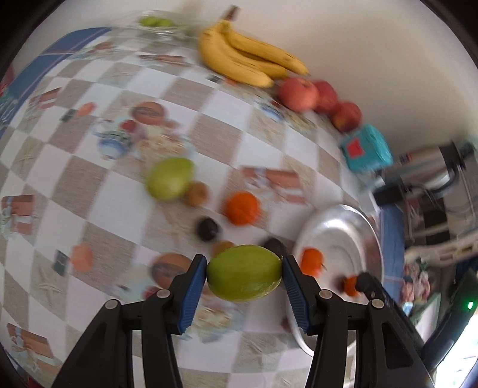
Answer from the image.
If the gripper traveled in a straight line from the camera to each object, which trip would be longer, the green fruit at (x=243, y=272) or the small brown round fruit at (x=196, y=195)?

the small brown round fruit

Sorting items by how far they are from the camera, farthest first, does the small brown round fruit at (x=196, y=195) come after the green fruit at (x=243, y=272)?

no

